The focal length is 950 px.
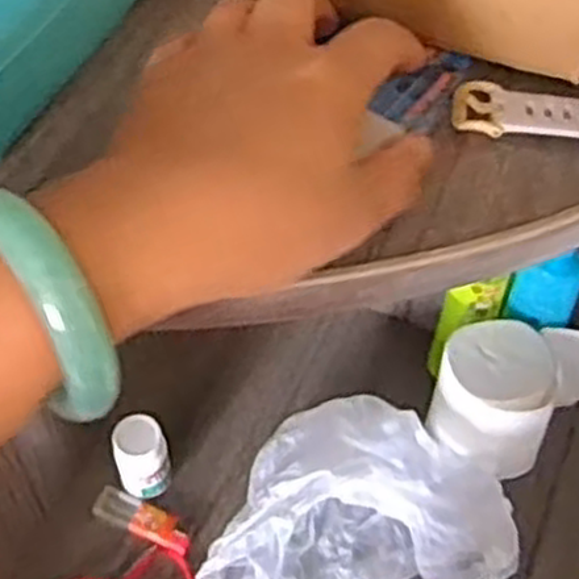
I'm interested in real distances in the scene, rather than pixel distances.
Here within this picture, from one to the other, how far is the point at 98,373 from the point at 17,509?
47.7 cm

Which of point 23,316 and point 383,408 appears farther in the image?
point 383,408

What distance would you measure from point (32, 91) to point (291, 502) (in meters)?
0.396

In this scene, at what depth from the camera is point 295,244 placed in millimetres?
260

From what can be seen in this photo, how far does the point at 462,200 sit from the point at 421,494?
0.357 metres

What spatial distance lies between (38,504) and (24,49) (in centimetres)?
46.8

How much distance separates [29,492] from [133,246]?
492 mm

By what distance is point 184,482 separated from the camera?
0.760m

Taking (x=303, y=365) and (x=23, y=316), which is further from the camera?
(x=303, y=365)

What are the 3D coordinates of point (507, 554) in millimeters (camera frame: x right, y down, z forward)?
(139, 169, 636)

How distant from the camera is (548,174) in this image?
322 millimetres

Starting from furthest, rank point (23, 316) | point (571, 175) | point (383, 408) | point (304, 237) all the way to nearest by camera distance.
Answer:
point (383, 408), point (571, 175), point (304, 237), point (23, 316)

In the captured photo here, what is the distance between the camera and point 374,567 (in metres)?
0.693

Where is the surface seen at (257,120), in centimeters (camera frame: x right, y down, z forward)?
(-0.9, -4.6, 25.5)

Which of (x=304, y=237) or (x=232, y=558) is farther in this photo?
(x=232, y=558)

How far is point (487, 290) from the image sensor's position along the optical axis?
71.2cm

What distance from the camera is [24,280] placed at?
0.217m

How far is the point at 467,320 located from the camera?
0.727 meters

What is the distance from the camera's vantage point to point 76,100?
338mm

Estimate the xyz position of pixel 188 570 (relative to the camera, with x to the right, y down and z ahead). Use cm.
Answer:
(-7.4, 20.2, 70.0)

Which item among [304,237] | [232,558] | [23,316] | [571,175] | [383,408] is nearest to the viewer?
[23,316]

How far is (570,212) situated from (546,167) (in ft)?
0.068

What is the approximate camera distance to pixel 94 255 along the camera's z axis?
22.6 centimetres
